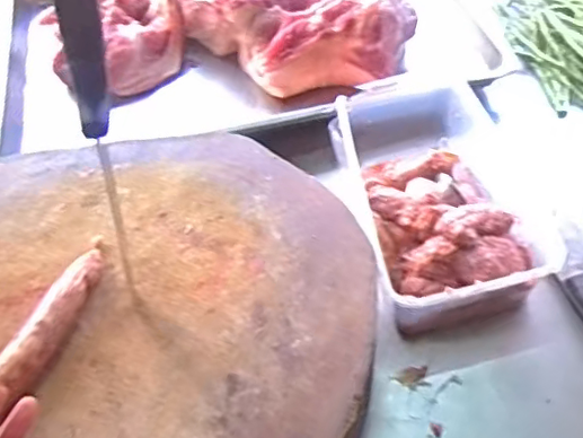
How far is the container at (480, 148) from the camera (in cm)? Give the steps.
Endpoints: (398, 83), (492, 314)
Real span ≈ 23.6 cm
Apparent span = √((492 - 398)² + (314 - 83)²) = 249 px
Focal length ≈ 650 px
Distance from the camera = focal length · real span / apparent span = 650 · 23.6 / 249 = 61.6 cm
